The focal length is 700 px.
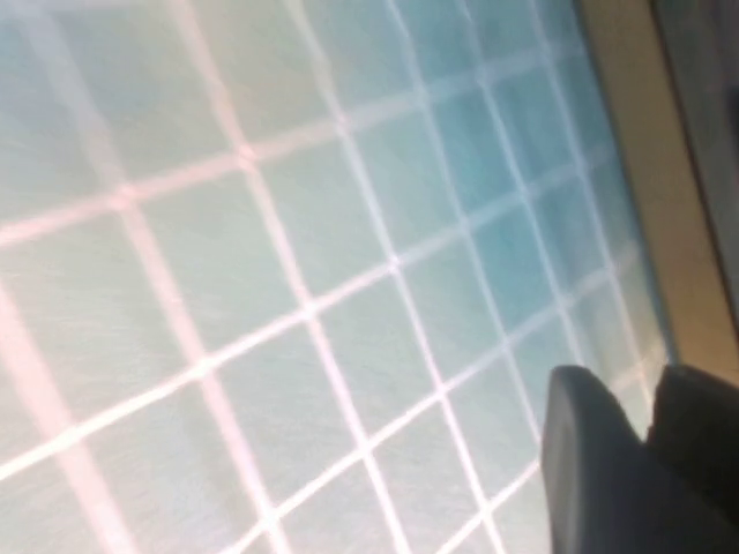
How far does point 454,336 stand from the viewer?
271mm

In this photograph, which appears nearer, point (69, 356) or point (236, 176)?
point (69, 356)

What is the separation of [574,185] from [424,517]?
172 millimetres

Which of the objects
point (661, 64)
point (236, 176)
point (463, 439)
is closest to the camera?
point (236, 176)

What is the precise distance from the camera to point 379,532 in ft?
0.784

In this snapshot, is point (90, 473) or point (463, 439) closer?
point (90, 473)

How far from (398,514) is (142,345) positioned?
0.359ft

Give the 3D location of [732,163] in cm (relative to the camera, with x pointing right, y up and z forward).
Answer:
(15.9, 5.2, 30.0)

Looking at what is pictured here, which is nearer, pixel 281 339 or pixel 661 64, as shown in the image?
pixel 281 339

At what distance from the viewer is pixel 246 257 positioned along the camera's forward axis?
0.714 ft

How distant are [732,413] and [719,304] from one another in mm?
253

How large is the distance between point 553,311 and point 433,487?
0.103 m

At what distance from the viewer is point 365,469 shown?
9.36 inches

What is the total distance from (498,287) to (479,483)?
0.079 meters

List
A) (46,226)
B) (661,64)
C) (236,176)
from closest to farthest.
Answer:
1. (46,226)
2. (236,176)
3. (661,64)

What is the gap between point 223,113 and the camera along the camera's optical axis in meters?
0.217

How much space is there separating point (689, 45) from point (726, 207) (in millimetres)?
71

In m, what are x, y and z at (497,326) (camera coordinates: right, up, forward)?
(0.056, -0.017, 0.287)

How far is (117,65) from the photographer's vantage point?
197mm

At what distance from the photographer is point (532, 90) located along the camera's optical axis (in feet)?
1.046

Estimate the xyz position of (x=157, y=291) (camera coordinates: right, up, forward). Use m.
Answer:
(-0.058, -0.002, 0.199)

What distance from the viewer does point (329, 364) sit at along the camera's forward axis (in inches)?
9.21

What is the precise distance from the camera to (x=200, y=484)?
0.664 feet
